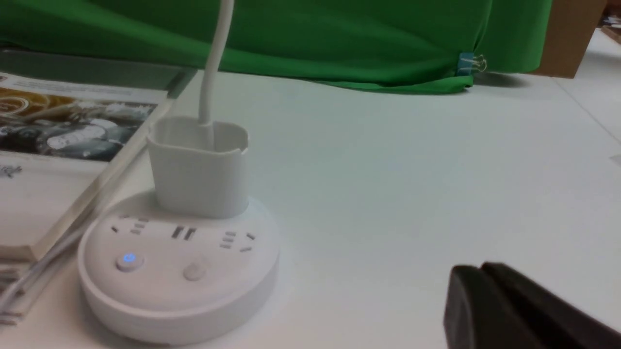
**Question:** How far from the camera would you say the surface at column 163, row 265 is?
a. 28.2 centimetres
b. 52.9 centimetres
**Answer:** a.

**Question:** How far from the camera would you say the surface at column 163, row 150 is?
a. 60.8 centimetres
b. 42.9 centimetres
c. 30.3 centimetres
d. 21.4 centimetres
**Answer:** c.

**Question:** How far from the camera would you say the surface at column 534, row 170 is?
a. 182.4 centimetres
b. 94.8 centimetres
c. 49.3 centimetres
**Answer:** c.

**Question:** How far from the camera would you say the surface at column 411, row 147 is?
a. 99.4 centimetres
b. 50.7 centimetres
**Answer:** b.

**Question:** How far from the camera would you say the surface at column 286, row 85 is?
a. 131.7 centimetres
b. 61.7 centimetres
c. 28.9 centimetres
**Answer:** b.

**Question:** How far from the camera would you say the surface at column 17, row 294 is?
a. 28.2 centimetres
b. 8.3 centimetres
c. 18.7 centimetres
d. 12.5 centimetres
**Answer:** a.

